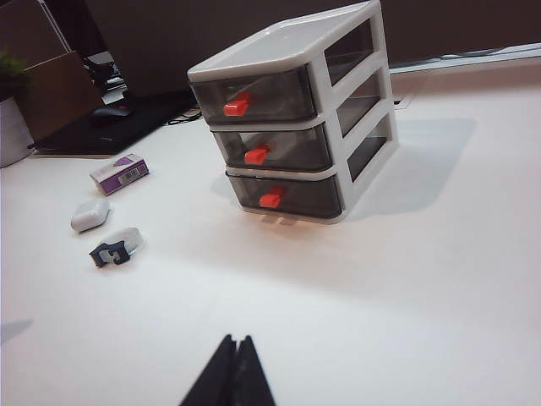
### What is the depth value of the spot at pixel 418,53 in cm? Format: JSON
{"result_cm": 60.1}

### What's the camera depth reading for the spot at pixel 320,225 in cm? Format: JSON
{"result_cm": 36.9}

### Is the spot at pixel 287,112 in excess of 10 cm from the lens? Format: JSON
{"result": true}

